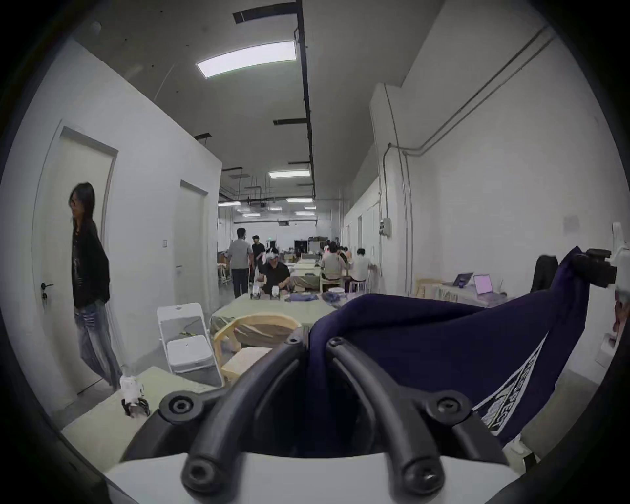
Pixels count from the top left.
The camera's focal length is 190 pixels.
distance from pixel (269, 279) to pixel (224, 144) (cm) = 548
pixel (318, 307) range from camera (cm) = 228
shallower of pixel (410, 274) and pixel (231, 135) = pixel (410, 274)
farther from lens, pixel (319, 153) or pixel (326, 225) = pixel (326, 225)
depth to pixel (269, 279) (cm) = 322
spatial distance pixel (410, 274) to pixel (326, 225) (cm) = 473
